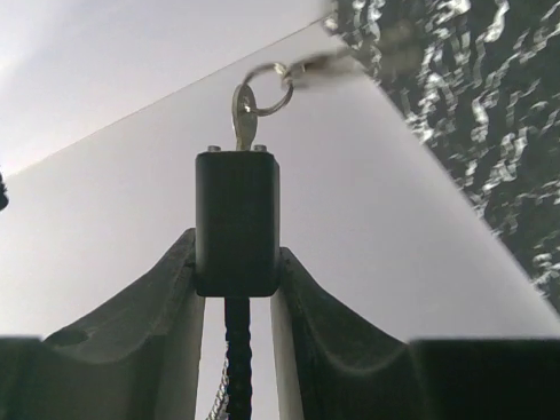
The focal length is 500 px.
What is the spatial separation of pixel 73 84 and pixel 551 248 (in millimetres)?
699

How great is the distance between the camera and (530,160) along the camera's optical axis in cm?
54.9

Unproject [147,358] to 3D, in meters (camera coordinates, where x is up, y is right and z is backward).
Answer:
(-0.020, -0.018, -0.066)

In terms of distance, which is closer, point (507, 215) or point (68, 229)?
point (507, 215)

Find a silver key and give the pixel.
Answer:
[244, 118]

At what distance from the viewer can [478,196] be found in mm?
702

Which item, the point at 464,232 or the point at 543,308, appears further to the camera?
the point at 464,232

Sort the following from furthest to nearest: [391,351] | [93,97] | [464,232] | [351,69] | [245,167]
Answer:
[351,69], [93,97], [464,232], [245,167], [391,351]

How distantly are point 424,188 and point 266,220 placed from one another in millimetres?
711

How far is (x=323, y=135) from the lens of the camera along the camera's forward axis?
2.715 feet

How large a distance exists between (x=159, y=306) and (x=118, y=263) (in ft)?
2.44

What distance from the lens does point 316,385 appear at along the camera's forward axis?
0.06 meters

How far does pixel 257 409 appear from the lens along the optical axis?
2.248 feet

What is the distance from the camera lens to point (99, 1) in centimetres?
64.4

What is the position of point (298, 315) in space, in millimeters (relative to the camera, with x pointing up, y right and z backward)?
(-19, 3, -90)

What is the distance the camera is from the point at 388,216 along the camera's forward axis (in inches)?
30.17

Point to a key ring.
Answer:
[274,95]

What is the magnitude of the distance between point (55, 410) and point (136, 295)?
55mm

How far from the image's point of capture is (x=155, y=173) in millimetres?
836
